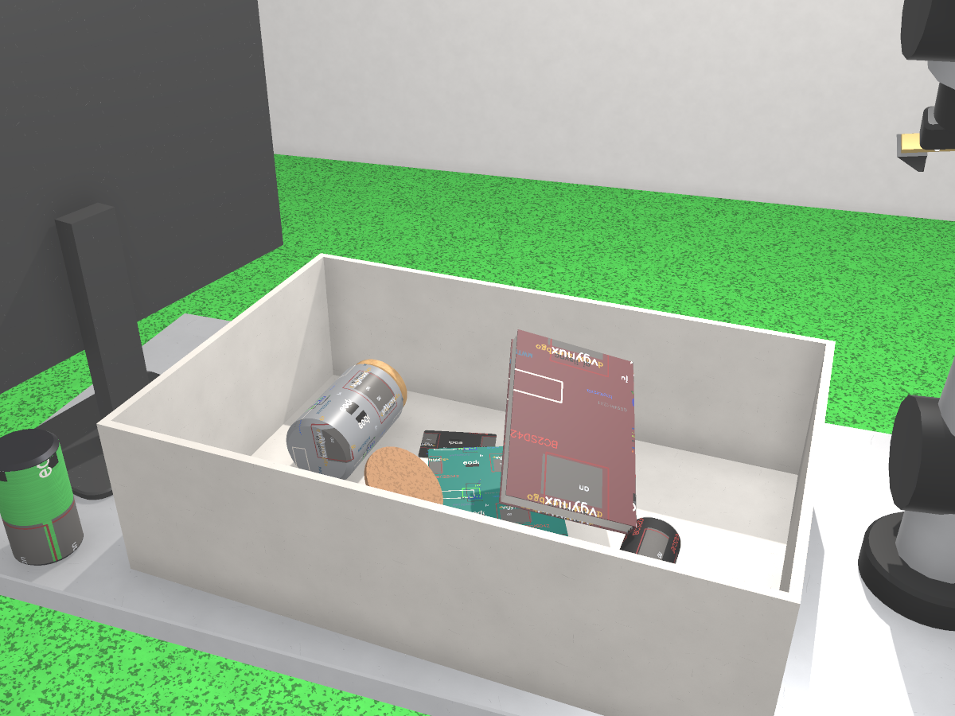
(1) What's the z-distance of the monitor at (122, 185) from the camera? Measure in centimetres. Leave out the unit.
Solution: 103.2
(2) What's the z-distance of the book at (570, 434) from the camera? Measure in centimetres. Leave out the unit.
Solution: 92.5
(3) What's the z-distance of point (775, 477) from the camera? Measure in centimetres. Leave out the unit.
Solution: 105.4
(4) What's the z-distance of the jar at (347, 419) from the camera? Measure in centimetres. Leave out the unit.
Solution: 101.6
